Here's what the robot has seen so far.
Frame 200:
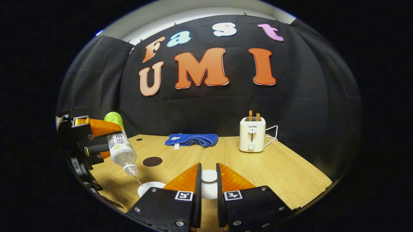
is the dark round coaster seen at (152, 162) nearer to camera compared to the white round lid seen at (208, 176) No.
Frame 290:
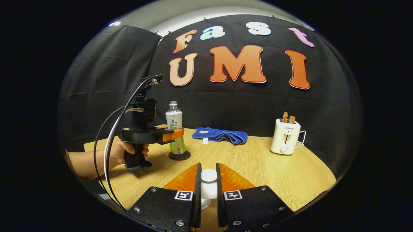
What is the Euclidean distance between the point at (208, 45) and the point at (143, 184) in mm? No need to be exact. 940 mm.
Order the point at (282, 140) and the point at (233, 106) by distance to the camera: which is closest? The point at (282, 140).
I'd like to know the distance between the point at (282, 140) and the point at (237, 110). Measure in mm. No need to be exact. 337 mm.
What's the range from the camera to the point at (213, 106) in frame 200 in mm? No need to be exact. 609 mm.
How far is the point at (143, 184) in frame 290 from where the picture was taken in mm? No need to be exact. 180 mm.
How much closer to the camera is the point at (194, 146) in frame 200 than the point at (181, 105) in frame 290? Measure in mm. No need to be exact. 211 mm.
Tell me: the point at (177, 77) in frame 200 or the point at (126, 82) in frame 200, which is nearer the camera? The point at (177, 77) in frame 200.
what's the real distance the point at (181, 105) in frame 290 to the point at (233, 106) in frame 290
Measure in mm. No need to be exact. 395 mm.
